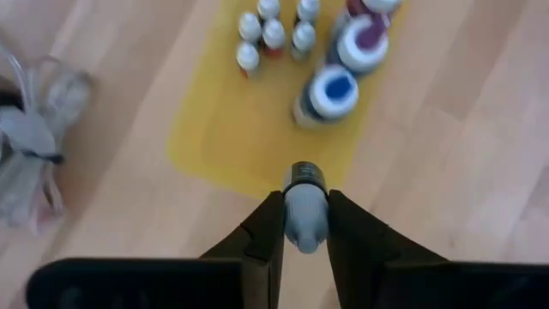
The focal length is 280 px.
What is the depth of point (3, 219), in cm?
21.5
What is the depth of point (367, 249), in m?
0.062
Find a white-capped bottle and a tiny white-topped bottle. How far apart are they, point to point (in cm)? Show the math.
White-capped bottle: pixel (304, 38), depth ≈ 22.5 cm
Tiny white-topped bottle: pixel (249, 22), depth ≈ 22.1 cm
Offset across the image ≈ 4.6 cm
Depth offset = 22.5 − 22.1 = 0.4 cm
Straight-line distance = √(offset across the image² + depth offset²) = √(4.6² + 0.4²) = 4.6 cm
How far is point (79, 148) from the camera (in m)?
0.253
